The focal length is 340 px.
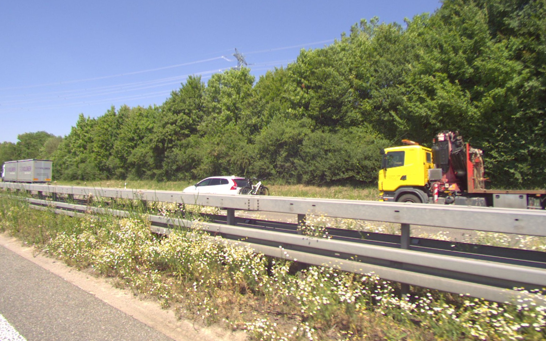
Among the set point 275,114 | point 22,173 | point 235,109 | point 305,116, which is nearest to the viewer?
point 305,116

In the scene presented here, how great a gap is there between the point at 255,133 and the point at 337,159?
40.3 ft

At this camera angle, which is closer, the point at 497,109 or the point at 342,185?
the point at 497,109

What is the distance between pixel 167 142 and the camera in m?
43.5

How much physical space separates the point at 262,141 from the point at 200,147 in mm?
12488

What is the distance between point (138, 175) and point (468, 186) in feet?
153

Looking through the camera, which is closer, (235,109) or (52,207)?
(52,207)

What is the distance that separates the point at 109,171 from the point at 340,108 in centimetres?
4472

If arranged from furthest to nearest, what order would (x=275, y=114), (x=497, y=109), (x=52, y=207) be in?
(x=275, y=114) > (x=497, y=109) > (x=52, y=207)

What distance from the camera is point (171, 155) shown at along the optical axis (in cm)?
4293

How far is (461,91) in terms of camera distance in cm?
2109

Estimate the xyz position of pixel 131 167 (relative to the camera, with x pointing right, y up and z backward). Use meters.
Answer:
(-21.70, 0.40, -51.02)

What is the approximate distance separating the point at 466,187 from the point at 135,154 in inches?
1761

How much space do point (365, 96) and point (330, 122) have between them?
4873 millimetres

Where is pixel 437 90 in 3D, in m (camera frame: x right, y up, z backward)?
(11.46, 5.48, -24.33)

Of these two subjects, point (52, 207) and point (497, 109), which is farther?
point (497, 109)

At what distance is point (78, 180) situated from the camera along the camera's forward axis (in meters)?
63.8

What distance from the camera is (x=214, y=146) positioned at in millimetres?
37002

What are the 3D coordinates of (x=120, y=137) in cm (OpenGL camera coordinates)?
(-2457, 508, -5345)

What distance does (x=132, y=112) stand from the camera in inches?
2259

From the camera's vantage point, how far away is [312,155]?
30.4 meters

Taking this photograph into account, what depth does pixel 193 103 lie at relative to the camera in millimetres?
49224

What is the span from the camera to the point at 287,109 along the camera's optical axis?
1467 inches
